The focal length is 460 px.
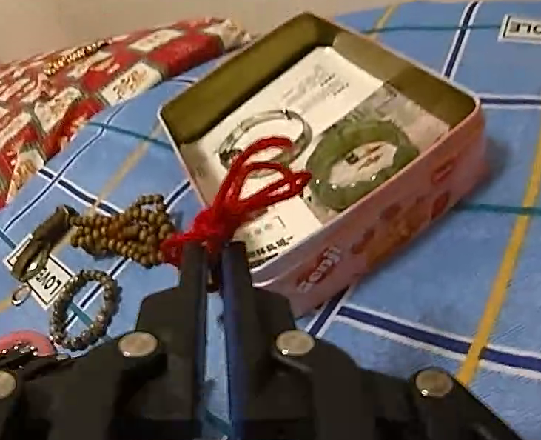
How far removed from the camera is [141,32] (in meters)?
0.74

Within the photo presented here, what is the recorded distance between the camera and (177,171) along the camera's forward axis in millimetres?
352

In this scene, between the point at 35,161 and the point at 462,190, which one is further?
the point at 35,161

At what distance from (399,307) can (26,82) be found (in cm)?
85.3

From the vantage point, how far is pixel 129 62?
0.58 metres

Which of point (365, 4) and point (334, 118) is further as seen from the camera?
point (365, 4)

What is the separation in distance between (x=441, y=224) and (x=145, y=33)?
0.65 metres

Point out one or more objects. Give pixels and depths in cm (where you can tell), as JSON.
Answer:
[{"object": "red cord ornament", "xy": [257, 184]}, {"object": "tin", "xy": [368, 250], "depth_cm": 21.7}]

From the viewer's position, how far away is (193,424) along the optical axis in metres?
0.07

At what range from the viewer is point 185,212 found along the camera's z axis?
1.036ft

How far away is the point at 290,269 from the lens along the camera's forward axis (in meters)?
0.20

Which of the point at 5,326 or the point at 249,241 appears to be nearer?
the point at 249,241

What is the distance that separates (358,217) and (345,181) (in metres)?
0.07

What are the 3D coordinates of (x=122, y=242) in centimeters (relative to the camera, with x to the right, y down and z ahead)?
(-10.2, 1.7, 30.4)

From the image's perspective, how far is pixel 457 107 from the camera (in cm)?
22.8

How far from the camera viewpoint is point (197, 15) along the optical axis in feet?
5.38

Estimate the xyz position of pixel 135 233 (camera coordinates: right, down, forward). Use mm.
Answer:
(-89, 10, 294)

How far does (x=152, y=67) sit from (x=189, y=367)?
0.54m
